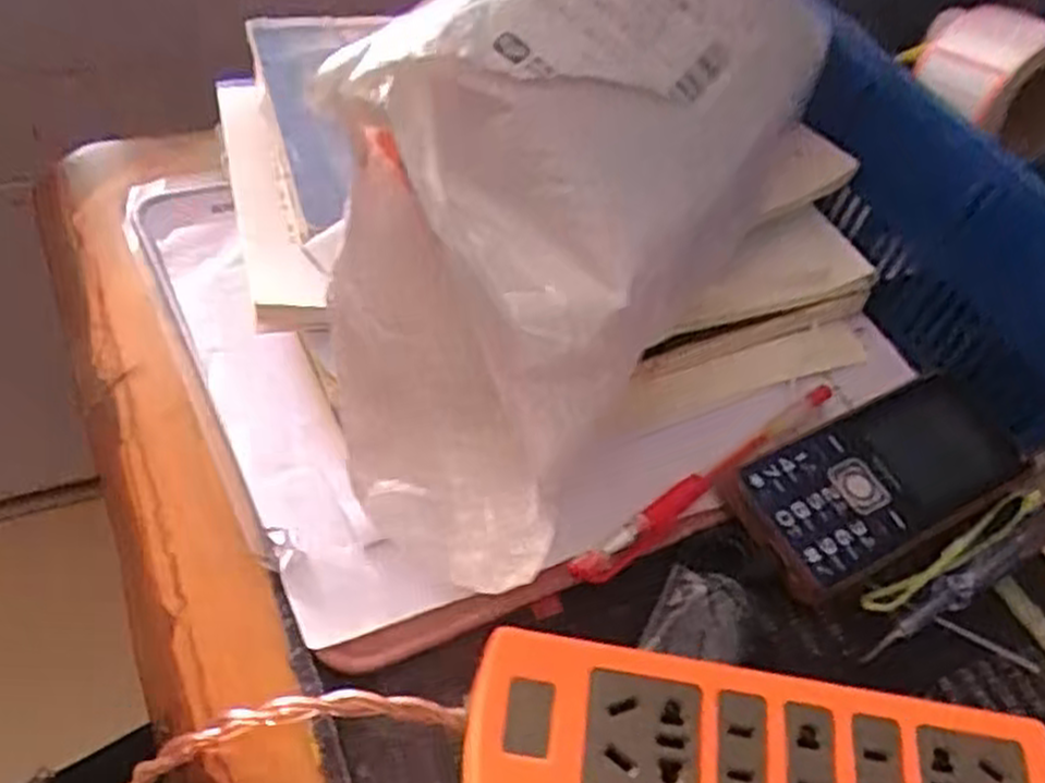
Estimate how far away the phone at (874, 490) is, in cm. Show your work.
Edges: (766, 547), (985, 410)
Real size across the line of sight ≈ 10.2 cm
Size in pixels = √((985 − 766)² + (547 − 410)²) = 258 px
Focal length ≈ 880 px
Distance = focal length × real size / size in pixels = 880 × 10.2 / 258 = 34.8 cm
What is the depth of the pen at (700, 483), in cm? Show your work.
Edges: (575, 579), (831, 386)
Real size across the line of sight ≈ 12.7 cm
Size in pixels = √((831 − 575)² + (579 − 386)²) = 321 px
Distance = focal length × real size / size in pixels = 880 × 12.7 / 321 = 34.8 cm
